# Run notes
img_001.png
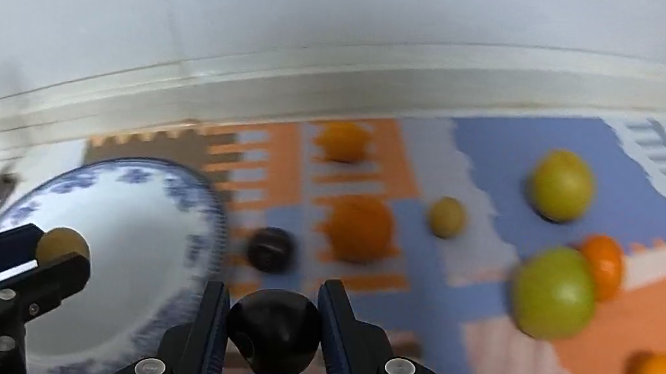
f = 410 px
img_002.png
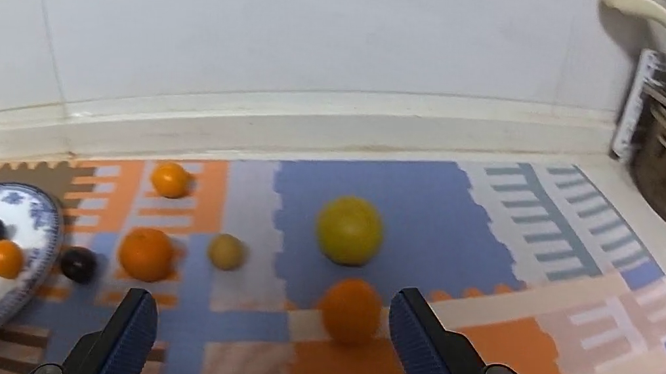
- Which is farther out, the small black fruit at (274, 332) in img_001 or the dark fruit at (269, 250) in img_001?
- The dark fruit
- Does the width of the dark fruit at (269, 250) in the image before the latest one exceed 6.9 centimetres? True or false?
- False
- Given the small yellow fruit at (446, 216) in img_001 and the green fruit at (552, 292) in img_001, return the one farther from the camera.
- The small yellow fruit
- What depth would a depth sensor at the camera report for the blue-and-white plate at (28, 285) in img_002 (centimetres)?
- 25.4 centimetres
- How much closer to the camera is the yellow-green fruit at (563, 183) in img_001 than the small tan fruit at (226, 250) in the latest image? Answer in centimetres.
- 7.1 centimetres
